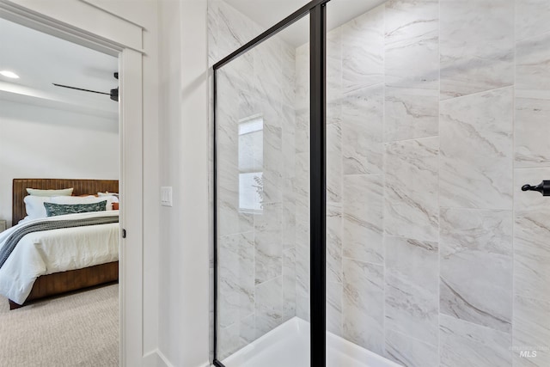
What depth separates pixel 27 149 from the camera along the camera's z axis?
3867mm

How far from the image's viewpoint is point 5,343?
192cm

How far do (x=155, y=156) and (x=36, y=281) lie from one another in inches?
91.3

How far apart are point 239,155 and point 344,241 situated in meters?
0.94

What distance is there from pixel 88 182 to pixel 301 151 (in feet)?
13.9

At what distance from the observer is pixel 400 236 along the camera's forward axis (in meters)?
1.51

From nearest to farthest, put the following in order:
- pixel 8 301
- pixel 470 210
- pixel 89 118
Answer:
pixel 470 210
pixel 8 301
pixel 89 118

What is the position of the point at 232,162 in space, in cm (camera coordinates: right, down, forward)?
(-28, -14, 166)

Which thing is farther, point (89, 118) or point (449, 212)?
point (89, 118)

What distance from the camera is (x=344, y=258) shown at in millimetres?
1758

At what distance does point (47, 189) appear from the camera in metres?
4.00

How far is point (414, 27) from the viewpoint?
4.78ft

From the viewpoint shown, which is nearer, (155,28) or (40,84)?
(155,28)

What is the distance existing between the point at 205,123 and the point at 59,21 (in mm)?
811

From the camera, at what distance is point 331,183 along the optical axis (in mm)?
1813

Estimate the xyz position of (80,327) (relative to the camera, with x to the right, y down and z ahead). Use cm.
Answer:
(-165, 122, 213)

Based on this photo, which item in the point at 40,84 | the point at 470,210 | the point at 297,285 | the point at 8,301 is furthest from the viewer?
the point at 40,84

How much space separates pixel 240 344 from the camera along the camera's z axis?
1646 millimetres

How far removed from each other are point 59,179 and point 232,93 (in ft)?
13.6

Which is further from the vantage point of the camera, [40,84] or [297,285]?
[40,84]

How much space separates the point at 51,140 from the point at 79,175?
0.67 metres

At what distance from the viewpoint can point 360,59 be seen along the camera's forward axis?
1680mm

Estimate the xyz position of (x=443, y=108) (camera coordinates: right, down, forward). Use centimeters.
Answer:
(91, -40, 136)
